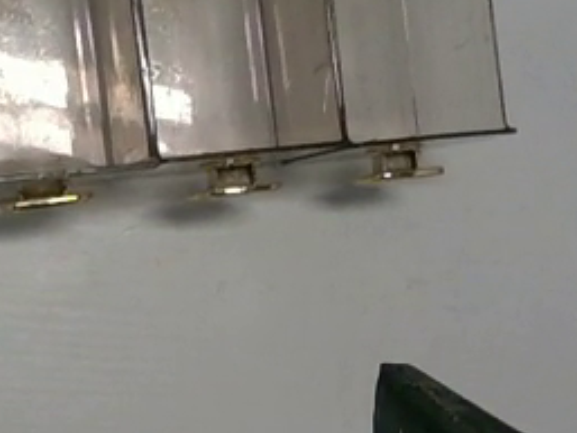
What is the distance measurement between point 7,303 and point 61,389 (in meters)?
0.04

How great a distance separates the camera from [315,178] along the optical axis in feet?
1.38

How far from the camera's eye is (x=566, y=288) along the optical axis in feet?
1.58

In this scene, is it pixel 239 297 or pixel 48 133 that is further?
pixel 239 297

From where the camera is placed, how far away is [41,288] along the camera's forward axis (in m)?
0.36

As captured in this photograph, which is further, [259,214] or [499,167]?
[499,167]

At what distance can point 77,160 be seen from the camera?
1.212 feet

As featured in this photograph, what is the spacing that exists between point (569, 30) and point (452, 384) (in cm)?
19.6

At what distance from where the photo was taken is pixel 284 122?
1.357 ft

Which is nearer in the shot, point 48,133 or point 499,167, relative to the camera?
point 48,133

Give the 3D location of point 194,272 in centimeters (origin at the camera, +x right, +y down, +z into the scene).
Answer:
(-4.2, 2.5, 39.1)

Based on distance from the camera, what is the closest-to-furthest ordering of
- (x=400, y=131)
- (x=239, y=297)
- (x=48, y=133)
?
1. (x=48, y=133)
2. (x=239, y=297)
3. (x=400, y=131)

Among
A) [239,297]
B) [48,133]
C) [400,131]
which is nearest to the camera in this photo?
[48,133]

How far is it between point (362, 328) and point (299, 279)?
0.04 metres

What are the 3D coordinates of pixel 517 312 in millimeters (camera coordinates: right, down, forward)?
(115, 50, 467)

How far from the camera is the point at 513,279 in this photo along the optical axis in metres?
0.47

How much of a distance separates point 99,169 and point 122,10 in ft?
0.32

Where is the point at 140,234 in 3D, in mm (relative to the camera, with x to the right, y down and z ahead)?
(-65, 8, 381)

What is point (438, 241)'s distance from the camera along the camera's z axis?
44.9cm

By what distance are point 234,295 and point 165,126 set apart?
8.1 centimetres

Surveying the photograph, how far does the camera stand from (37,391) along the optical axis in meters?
0.36

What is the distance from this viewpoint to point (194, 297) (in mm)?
390

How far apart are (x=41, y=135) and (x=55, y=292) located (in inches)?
2.61
